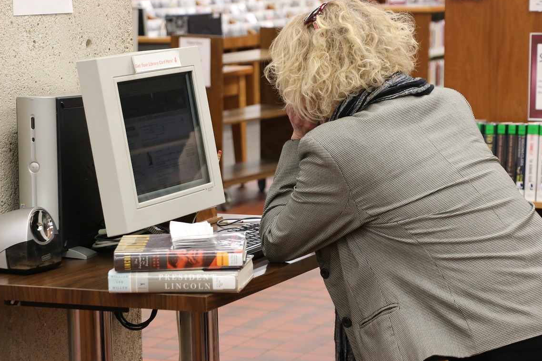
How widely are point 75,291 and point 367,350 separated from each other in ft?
2.08

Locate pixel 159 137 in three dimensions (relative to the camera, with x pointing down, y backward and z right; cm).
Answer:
(-10, -370, -26)

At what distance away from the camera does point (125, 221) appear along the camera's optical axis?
3374 millimetres

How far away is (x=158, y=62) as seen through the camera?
144 inches

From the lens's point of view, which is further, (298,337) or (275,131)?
(275,131)

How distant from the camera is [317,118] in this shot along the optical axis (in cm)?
352

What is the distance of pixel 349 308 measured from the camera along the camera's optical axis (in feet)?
11.1

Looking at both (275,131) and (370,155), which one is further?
(275,131)

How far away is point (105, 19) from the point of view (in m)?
4.41

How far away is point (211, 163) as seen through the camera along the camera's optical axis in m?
3.99

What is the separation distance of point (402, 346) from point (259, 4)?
638 inches

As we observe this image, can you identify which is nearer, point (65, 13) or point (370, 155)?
point (370, 155)

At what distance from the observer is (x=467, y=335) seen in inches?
120

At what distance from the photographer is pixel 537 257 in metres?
3.18

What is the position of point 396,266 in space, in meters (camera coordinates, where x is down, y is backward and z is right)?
(0.18, -3.18, 0.26)

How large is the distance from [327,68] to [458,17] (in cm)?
294

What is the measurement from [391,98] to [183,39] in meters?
7.72

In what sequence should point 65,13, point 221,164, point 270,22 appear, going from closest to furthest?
point 65,13 → point 221,164 → point 270,22

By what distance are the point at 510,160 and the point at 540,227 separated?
2.51 metres

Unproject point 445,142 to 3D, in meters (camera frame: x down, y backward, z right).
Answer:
(-0.08, -3.29, 0.37)

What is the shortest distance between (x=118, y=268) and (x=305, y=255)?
24.4 inches

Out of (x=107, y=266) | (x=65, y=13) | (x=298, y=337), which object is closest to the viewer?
(x=107, y=266)

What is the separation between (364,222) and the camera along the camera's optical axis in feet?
10.5
